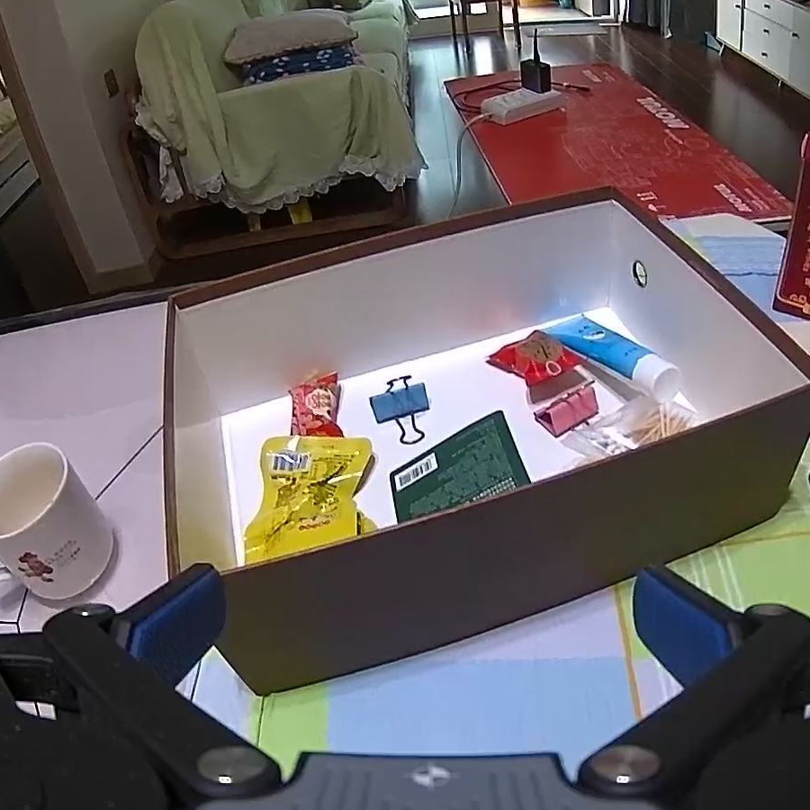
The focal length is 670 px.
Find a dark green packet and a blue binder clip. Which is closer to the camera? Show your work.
Dark green packet: at (460, 466), depth ~ 41.8 cm
Blue binder clip: at (401, 407), depth ~ 48.7 cm
Comparison: 41.8 < 48.7
Answer: dark green packet
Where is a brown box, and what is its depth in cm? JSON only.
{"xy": [514, 546], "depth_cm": 30.8}
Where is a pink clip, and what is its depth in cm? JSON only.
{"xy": [568, 407], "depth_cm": 45.8}
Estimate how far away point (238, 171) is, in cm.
197.7
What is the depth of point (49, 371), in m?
0.605
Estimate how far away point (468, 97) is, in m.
1.258
